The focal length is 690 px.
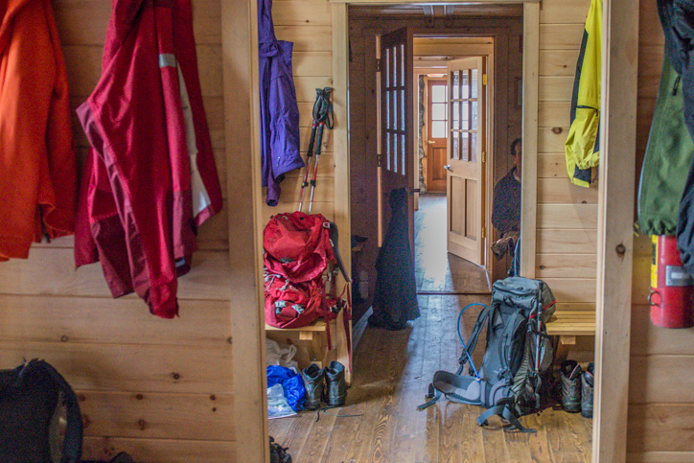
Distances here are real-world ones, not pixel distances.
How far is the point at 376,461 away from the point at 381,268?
1982 mm

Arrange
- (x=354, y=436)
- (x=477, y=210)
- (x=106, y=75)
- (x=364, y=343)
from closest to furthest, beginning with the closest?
(x=106, y=75), (x=354, y=436), (x=364, y=343), (x=477, y=210)

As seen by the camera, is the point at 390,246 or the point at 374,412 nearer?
the point at 374,412

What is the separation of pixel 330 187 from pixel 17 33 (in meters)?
2.08

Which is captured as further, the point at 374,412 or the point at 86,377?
the point at 374,412

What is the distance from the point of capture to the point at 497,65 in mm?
5119

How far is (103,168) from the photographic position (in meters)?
1.74

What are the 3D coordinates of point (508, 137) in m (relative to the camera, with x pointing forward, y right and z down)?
(5.22, 1.24, -0.72)

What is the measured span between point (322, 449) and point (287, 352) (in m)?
0.69

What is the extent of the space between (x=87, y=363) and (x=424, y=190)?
409 inches

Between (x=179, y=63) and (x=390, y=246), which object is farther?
(x=390, y=246)

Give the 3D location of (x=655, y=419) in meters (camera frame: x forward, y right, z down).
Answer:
(1.79, 0.82, 0.50)

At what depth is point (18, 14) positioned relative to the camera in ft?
5.80

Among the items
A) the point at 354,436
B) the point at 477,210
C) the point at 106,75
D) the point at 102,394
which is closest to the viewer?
the point at 106,75

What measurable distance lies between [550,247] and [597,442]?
72.6 inches

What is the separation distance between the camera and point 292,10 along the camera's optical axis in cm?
361

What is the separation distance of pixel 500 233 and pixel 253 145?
3.62 meters

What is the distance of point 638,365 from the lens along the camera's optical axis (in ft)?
5.81

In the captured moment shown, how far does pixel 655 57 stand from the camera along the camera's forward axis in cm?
166

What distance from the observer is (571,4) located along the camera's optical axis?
339cm

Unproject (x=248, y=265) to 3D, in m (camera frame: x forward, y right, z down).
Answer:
(1.85, -0.25, 0.09)

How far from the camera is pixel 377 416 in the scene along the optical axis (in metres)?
3.52

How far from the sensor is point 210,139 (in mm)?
1817
